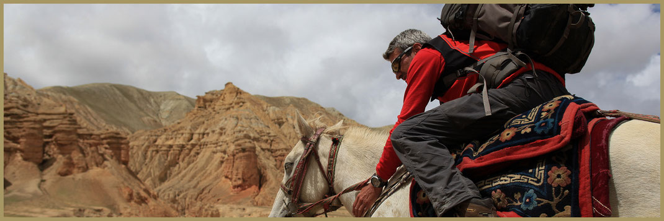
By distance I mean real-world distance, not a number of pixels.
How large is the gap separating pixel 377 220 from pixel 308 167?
123cm

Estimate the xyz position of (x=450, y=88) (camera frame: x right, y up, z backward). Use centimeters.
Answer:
(89, 16, -296)

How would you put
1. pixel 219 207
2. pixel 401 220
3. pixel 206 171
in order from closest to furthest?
pixel 401 220 < pixel 219 207 < pixel 206 171

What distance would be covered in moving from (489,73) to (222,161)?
1348 inches

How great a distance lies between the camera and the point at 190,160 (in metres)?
39.2

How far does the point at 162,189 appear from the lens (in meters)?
34.2

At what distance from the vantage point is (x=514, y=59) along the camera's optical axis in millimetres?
2576

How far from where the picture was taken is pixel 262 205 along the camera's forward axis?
27.9 metres

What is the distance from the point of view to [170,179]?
38.2 metres

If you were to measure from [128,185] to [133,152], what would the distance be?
1220 inches

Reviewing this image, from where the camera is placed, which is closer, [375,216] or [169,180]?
[375,216]

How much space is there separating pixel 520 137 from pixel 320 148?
2.03 meters

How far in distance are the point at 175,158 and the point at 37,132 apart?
23322 mm

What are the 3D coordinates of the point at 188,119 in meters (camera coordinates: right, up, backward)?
(-17.07, -1.11, -47.09)

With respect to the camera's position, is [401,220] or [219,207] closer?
[401,220]

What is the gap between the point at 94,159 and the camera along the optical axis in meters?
20.4

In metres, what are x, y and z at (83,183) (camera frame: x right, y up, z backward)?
(-11.51, -3.39, -18.36)

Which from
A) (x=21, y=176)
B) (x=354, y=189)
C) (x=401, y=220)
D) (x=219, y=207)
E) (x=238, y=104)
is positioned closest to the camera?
(x=401, y=220)

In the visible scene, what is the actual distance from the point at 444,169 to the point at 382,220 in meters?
0.66

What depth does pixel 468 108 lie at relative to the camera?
255 centimetres

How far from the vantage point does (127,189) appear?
19.6 metres

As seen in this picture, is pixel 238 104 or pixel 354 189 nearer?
pixel 354 189

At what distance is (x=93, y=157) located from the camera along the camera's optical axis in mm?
20422
